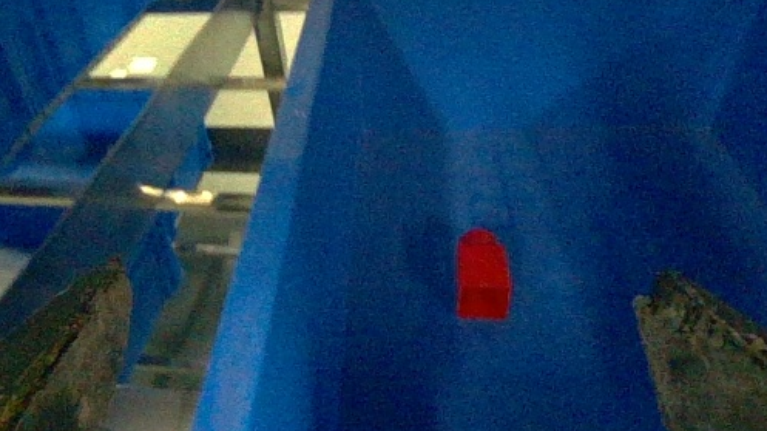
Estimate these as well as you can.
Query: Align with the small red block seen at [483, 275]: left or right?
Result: right
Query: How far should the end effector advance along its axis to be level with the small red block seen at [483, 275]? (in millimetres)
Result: 223
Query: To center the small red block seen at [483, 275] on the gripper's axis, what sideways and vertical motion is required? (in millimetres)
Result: 85 right and 204 down
